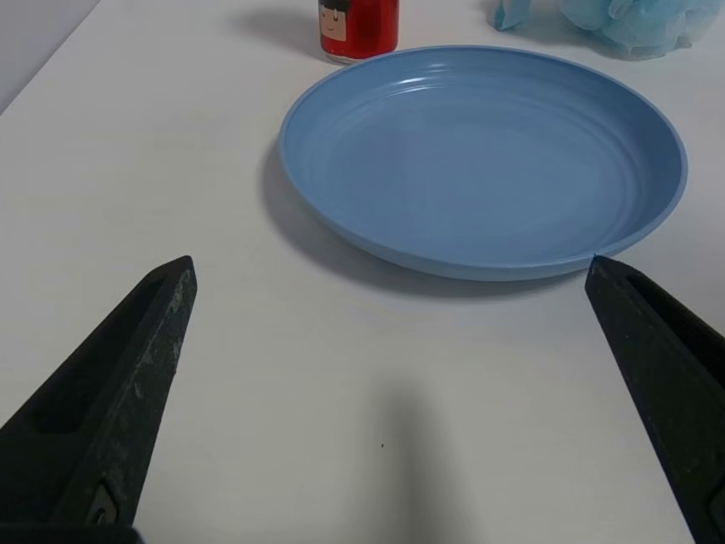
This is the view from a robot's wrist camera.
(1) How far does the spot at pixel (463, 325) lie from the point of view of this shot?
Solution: Roughly 22.1 cm.
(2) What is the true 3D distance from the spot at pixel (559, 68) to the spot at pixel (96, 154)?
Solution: Roughly 28.3 cm.
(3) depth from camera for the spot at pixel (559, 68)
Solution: Roughly 32.4 cm.
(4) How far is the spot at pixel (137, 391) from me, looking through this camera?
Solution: Roughly 8.6 cm.
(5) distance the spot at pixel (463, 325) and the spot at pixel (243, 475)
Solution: Roughly 10.3 cm.
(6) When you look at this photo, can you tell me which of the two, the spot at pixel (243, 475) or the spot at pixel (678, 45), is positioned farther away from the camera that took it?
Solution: The spot at pixel (678, 45).
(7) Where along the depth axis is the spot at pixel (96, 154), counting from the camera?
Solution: Roughly 32.1 cm.
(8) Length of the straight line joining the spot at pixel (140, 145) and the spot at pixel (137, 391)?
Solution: Roughly 27.7 cm.
